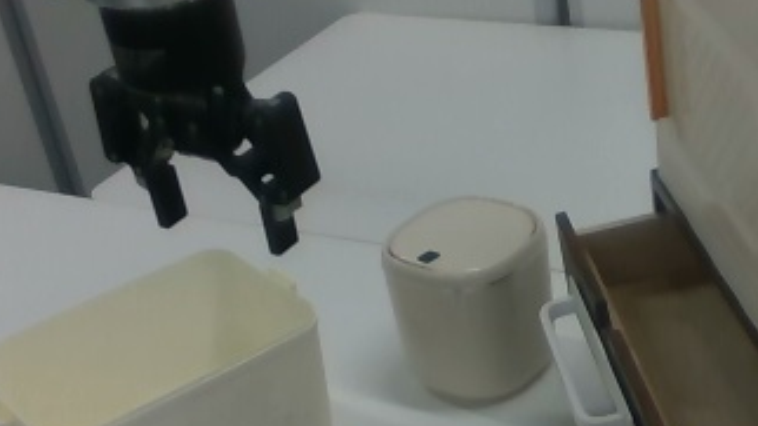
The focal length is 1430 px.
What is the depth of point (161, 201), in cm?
91.2
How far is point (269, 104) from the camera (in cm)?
81.8
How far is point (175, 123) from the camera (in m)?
0.856
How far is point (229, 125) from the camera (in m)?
0.834
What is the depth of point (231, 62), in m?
0.822
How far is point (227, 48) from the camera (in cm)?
81.6
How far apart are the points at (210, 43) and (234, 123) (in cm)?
5.0
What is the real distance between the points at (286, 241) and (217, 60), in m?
0.119
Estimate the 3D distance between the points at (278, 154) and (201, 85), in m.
0.058
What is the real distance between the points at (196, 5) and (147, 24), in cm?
3.1
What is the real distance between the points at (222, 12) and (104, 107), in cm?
12.0
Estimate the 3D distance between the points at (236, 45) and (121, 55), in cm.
6.5
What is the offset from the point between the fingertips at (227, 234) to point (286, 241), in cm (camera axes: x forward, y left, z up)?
-3.6, -4.3, -0.7
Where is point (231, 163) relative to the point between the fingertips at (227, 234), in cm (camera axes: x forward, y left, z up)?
-6.7, -1.6, 3.6
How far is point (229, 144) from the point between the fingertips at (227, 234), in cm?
8.0
